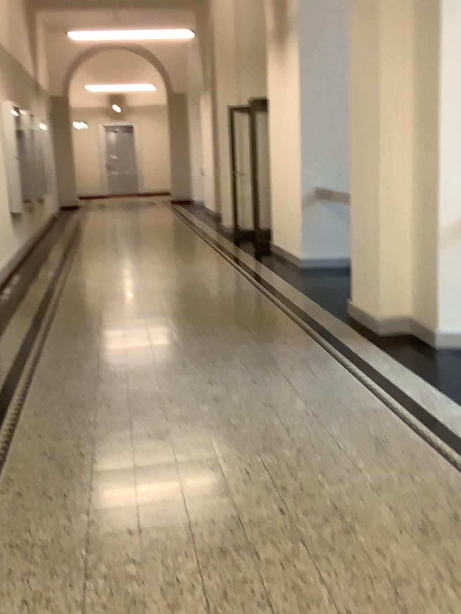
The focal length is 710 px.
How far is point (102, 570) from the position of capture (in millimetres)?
2581

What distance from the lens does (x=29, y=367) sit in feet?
16.4

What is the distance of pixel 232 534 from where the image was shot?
279 centimetres

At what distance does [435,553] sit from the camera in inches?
103

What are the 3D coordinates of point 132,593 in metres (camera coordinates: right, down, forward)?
(-0.33, 0.96, 2.45)

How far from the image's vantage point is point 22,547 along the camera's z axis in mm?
2754

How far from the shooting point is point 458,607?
2.33 m

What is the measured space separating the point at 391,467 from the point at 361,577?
0.86 metres

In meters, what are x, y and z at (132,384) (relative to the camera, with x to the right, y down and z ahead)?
(-0.63, 0.49, 4.57)

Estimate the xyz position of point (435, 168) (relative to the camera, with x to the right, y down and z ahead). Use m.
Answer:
(1.38, -0.94, 4.77)

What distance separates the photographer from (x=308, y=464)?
337cm

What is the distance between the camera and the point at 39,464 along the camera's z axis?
3.47m

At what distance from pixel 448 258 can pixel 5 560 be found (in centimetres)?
345

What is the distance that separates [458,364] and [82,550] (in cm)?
293

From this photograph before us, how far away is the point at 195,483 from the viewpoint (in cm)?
320

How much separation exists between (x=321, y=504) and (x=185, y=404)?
138 cm
